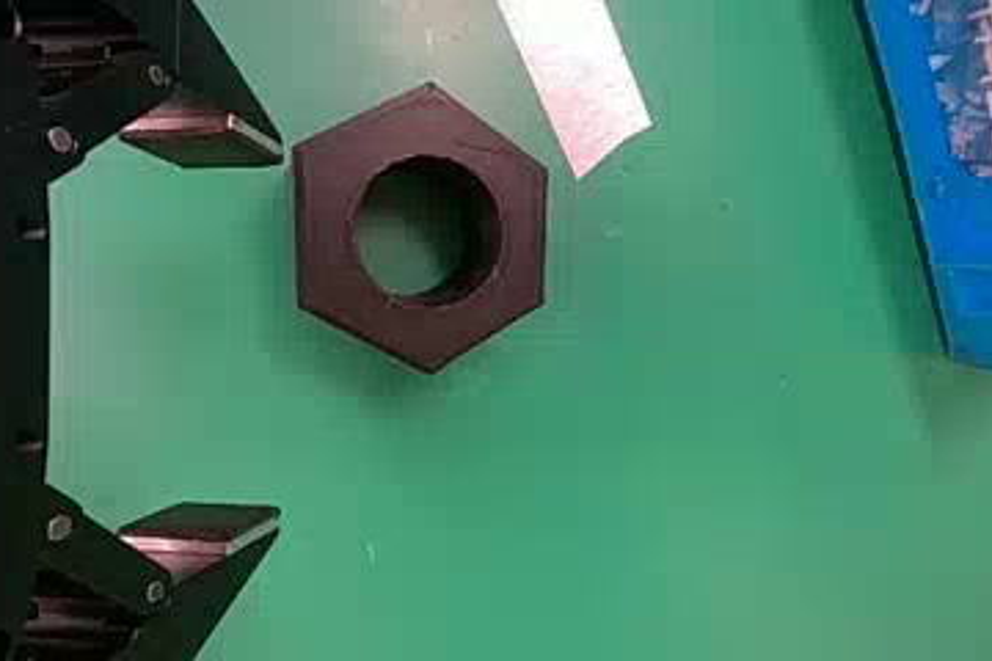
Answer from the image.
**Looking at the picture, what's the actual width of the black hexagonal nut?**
about 0.083 m

